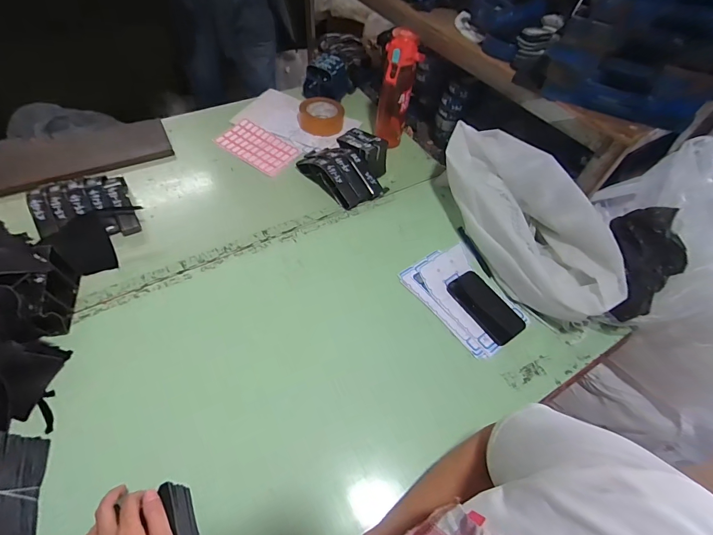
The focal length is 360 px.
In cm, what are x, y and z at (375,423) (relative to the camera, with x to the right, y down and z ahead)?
(2.9, 23.9, 55.4)

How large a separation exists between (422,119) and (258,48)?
0.650 meters

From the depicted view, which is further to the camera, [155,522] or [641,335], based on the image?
[641,335]

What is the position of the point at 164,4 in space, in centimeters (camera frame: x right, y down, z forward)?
(-84.6, -115.9, 155.5)

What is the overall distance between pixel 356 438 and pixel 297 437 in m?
0.089

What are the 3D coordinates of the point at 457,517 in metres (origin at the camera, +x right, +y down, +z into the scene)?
(0.079, 0.195, 0.284)

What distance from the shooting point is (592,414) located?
2.713 ft

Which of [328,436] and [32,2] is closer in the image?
[328,436]

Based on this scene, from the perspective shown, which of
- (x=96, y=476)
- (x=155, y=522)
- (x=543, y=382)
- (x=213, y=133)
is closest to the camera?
(x=155, y=522)

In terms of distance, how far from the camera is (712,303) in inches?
23.66

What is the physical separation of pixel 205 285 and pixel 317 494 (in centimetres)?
40.5

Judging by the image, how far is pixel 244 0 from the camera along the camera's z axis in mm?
1116

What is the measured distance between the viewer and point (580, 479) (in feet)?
0.781

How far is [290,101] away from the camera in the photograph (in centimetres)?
103.5

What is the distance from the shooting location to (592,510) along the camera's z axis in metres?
0.221

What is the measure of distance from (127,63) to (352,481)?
79.47 inches

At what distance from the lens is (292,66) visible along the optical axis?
144.1 cm

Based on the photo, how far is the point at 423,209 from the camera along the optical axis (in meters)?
0.832

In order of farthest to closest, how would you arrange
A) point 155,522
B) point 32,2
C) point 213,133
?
point 32,2 → point 213,133 → point 155,522

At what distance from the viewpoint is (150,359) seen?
0.597 meters

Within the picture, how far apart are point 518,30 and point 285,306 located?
67.3 cm

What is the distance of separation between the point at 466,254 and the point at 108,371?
2.260 ft

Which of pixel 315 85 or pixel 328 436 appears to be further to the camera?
pixel 315 85
